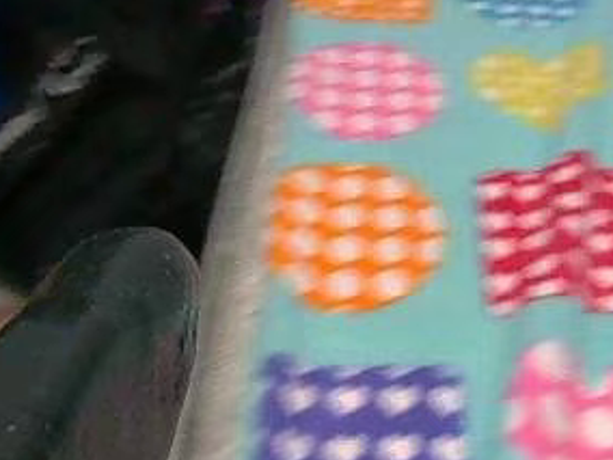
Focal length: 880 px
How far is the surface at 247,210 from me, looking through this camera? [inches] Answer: 24.0 inches
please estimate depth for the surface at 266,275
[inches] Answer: 21.8 inches
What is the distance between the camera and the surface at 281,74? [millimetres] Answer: 724 millimetres
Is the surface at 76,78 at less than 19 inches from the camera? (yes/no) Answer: no
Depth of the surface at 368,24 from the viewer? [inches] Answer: 30.8 inches
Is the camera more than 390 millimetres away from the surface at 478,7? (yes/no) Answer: yes
